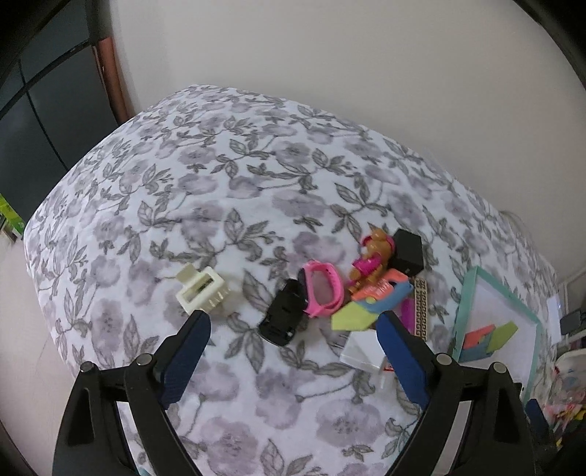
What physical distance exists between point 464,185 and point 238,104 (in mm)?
554

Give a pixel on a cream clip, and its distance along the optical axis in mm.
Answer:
(200, 290), 224 mm

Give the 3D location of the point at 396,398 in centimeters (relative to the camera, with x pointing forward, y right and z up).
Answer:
(19.1, 11.7, -16.4)

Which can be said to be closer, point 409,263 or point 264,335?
point 264,335

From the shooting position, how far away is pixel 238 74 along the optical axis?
1.624 feet

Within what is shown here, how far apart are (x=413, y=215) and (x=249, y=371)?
0.31 metres

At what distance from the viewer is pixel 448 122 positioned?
32.7cm

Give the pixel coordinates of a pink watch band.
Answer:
[323,291]

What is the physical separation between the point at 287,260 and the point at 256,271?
39 millimetres

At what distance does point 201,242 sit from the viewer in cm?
26.7

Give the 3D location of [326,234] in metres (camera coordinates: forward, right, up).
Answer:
(0.285, 0.045, 0.022)

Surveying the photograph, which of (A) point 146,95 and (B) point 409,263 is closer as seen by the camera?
(B) point 409,263

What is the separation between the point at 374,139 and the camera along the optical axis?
0.40 metres

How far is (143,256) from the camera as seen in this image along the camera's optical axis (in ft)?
0.83

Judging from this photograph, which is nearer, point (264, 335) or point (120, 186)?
point (264, 335)

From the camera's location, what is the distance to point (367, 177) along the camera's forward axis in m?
0.34

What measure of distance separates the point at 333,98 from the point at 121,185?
0.49 meters

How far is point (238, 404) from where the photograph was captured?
18.4 centimetres

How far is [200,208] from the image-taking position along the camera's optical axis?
11.49 inches

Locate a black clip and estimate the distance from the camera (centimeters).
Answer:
(284,313), 20.7 centimeters
